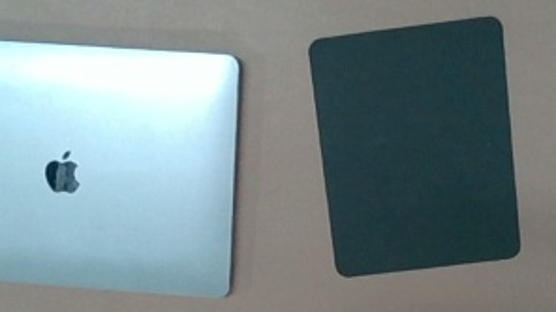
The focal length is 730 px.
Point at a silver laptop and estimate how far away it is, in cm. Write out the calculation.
Position in the image: (53, 164)
Opposite edges: (52, 285), (66, 45)
Size in pixels = √((66 − 52)² + (285 − 45)²) = 240 px
Real size ≈ 21.2 cm
Depth = focal length × real size / size in pixels = 730 × 21.2 / 240 = 64.5 cm
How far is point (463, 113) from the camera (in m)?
0.62
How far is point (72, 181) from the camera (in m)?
0.64
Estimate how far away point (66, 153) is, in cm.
63.3
